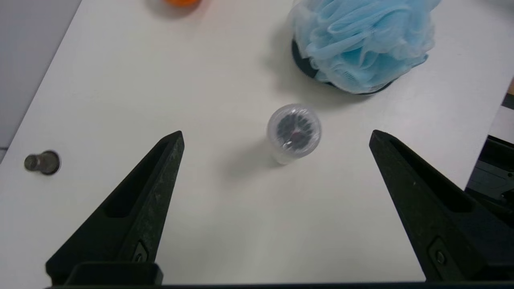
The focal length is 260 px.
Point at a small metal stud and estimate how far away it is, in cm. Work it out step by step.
Location: (42, 163)
Endpoints: (42, 152), (42, 173)
Span in the image = 173 - 152 = 21 px
Real span: about 2.9 cm
Distance from the camera = focal length * real span / span in the image = 260 * 2.9 / 21 = 35.9 cm
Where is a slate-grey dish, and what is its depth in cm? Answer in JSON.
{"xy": [305, 68], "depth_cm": 32.3}
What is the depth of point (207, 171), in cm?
34.3
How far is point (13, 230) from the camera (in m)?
0.37
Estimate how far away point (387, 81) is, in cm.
26.3
